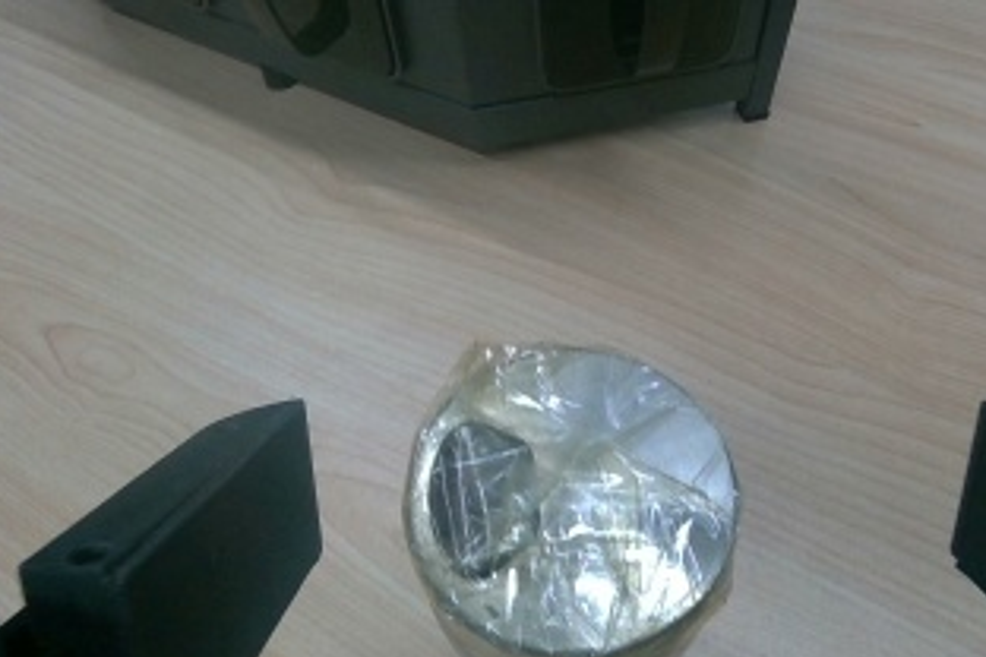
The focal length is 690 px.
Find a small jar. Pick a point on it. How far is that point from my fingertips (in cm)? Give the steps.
Where the fingertips would meet: pixel (628, 420), depth ≈ 11.2 cm
Small jar: pixel (573, 513), depth ≈ 10.1 cm
Forward = object depth - fingertip depth = 10.1 - 11.2 = -1.1 cm
Right of the fingertips ≈ -0.9 cm
Down from the fingertips ≈ 1.3 cm
Total distance = √(forward² + right² + down²) = √((-1.1)² + (-0.9)² + 1.3²) = 1.9 cm
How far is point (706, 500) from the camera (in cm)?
10.1
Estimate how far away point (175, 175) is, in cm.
28.5
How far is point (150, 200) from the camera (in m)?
0.277
